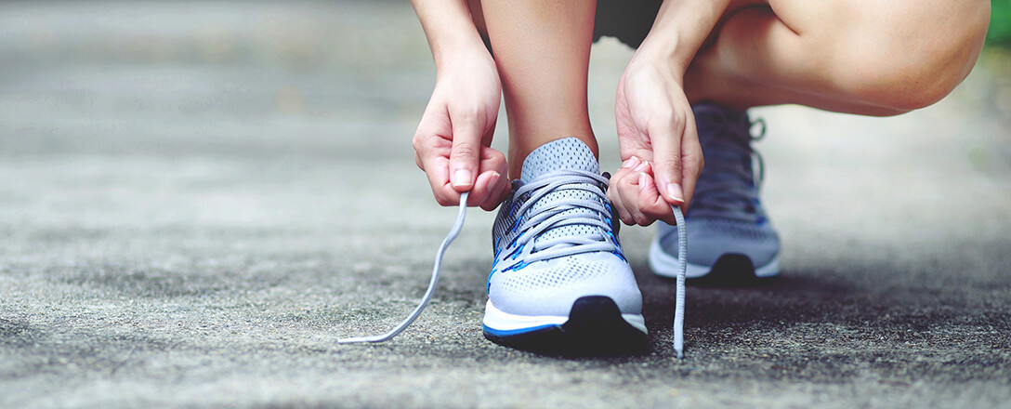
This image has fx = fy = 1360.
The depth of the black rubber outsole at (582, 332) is 82.4 cm.
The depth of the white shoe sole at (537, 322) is 83.8 cm.
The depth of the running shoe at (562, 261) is 86.7 cm.
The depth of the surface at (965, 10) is 92.0 cm.
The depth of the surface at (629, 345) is 85.6 cm.
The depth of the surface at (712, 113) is 112.2 cm.
